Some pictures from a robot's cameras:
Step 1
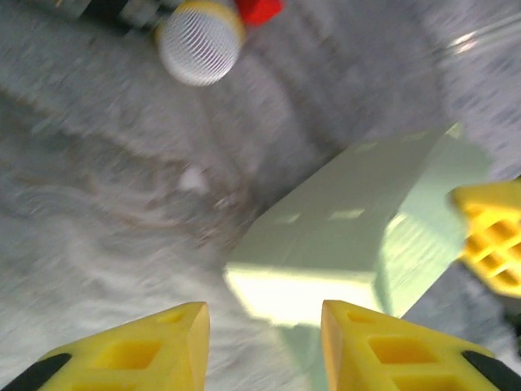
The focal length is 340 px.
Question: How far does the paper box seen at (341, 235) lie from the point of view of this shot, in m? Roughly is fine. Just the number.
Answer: 0.18

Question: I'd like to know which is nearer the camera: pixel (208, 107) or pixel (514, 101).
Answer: pixel (208, 107)

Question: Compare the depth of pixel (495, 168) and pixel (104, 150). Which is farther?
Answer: pixel (495, 168)

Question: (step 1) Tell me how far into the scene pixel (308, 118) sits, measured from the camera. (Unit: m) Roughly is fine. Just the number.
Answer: 0.34

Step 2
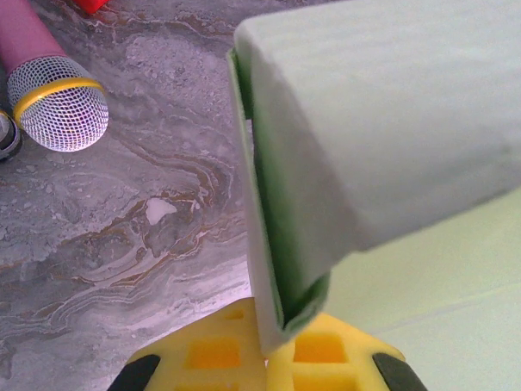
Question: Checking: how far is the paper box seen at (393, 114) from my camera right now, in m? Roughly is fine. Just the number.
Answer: 0.06

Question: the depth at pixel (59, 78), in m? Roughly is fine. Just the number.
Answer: 0.18

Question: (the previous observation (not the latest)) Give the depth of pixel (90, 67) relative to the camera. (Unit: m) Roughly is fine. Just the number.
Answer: 0.19

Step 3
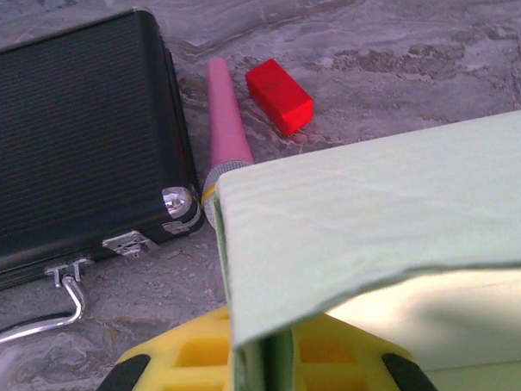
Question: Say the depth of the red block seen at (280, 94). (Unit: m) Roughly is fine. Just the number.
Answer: 0.28

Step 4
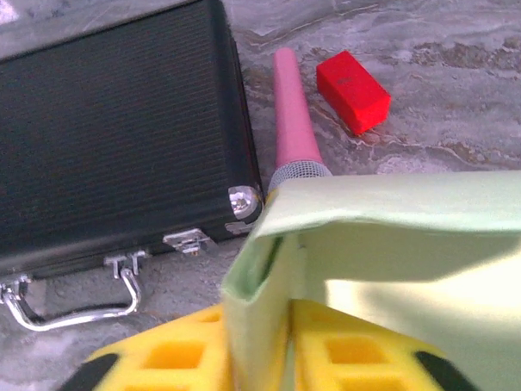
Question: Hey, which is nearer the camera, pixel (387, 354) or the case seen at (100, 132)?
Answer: pixel (387, 354)

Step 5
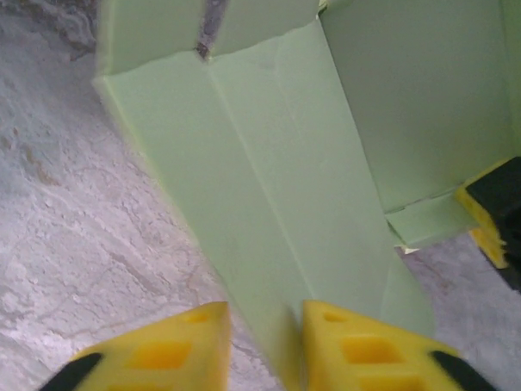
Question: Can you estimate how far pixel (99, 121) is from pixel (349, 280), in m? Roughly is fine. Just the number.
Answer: 0.20

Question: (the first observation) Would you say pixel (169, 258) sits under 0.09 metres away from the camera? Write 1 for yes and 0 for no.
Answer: 0

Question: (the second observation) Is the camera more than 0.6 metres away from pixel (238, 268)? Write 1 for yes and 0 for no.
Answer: 0

